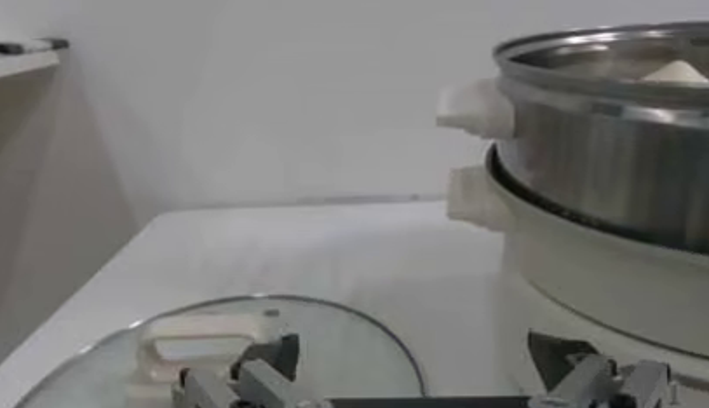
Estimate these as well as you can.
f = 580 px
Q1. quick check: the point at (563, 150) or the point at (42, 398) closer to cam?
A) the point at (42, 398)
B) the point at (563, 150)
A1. B

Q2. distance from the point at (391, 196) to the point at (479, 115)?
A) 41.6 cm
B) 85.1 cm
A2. A

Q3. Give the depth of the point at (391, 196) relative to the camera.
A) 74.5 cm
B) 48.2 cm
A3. A

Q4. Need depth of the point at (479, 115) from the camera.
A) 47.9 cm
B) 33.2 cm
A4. B

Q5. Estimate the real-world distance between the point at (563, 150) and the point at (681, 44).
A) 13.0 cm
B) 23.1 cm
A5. B

